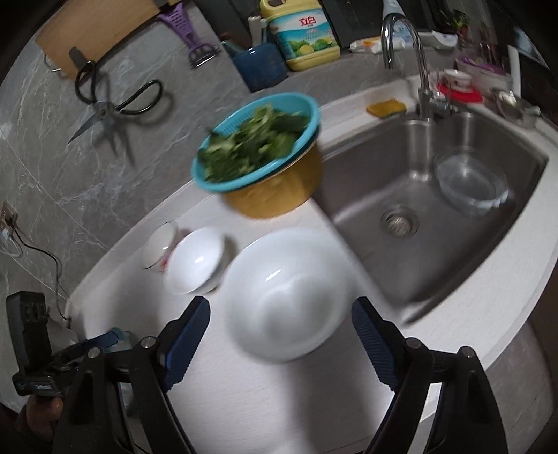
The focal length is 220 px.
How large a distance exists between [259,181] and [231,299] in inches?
6.52

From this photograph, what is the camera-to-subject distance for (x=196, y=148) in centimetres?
48.1

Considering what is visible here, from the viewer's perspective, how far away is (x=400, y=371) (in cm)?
6.0

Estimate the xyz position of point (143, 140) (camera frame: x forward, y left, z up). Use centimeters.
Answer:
(41.0, 34.1, 25.6)

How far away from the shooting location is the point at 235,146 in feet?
1.008

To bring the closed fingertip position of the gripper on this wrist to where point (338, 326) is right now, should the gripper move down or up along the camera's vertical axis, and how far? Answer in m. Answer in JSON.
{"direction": "down", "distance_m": 0.060}

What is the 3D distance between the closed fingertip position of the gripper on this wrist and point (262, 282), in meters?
0.175

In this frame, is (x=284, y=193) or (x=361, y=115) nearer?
(x=284, y=193)

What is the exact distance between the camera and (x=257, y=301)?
0.287m

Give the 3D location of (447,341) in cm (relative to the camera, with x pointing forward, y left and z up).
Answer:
(18.0, -20.5, -12.0)

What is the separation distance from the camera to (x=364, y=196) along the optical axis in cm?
56.3

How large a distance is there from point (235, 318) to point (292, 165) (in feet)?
0.757

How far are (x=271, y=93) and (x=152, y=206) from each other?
44.8cm

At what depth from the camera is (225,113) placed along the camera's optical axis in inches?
17.62

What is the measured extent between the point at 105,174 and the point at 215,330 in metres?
0.502

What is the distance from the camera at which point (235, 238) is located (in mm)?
381

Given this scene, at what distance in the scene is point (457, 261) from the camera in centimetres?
37.2

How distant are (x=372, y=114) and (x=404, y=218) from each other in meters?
0.318

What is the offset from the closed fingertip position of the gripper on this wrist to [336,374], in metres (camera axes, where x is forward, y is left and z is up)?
(0.066, -0.060, -0.106)

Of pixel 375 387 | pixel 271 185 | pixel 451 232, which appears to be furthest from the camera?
pixel 451 232

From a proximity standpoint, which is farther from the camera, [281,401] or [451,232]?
[451,232]

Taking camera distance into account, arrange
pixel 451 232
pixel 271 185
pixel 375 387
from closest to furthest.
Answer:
pixel 375 387 → pixel 271 185 → pixel 451 232

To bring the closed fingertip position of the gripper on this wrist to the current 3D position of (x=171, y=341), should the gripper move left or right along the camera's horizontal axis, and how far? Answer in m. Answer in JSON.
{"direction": "left", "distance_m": 0.046}

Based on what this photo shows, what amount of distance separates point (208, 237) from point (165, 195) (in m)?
0.290

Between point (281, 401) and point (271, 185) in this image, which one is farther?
point (271, 185)

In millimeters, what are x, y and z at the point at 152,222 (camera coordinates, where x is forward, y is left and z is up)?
(510, 347, 55)

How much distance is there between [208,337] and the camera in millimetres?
311
